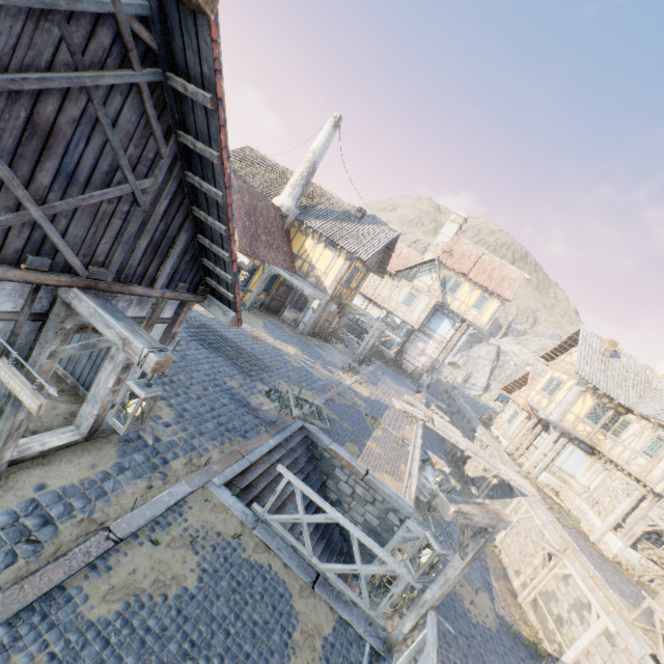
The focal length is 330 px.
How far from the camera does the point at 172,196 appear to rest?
3.98 m

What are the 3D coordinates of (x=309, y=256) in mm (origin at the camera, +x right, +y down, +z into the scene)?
(-1401, -4726, 20859)

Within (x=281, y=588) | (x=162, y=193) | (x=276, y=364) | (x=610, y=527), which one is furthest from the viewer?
(x=610, y=527)

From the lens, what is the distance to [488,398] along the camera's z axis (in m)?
57.8

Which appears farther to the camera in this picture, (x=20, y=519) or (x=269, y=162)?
(x=269, y=162)

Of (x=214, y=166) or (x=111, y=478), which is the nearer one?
(x=214, y=166)

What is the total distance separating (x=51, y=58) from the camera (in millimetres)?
2455

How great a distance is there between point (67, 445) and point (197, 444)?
2.30 metres

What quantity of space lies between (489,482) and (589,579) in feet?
29.7

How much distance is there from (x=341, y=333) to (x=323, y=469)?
1758 centimetres

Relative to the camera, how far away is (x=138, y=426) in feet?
12.3

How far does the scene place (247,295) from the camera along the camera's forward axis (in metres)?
18.5

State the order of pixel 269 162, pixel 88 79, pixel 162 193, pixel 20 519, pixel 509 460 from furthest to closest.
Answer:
pixel 269 162
pixel 509 460
pixel 20 519
pixel 162 193
pixel 88 79

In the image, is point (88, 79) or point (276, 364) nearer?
point (88, 79)

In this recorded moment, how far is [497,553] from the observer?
1717 centimetres

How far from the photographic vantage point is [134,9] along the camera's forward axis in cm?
265

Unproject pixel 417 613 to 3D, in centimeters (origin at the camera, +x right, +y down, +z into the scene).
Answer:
(134, 441, 520)

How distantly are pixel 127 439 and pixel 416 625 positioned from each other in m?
5.81

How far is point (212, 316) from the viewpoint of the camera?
14.5 m

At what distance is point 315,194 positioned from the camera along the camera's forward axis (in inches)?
899

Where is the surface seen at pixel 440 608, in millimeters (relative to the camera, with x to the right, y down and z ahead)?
(3809, 9714, 11664)

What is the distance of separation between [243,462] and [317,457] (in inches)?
147

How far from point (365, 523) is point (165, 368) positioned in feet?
29.7
